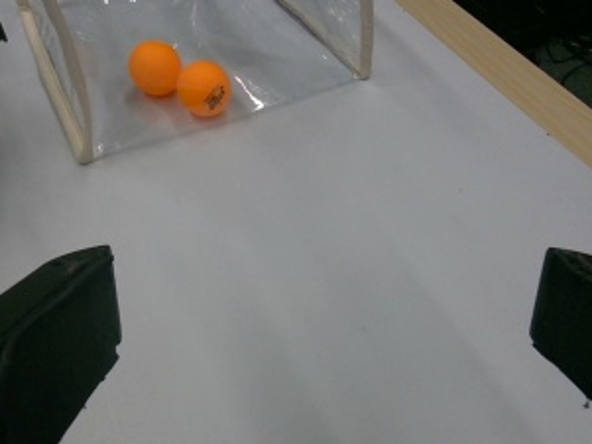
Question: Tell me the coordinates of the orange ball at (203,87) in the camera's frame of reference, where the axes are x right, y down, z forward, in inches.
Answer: [-2.4, -4.2, 12.2]

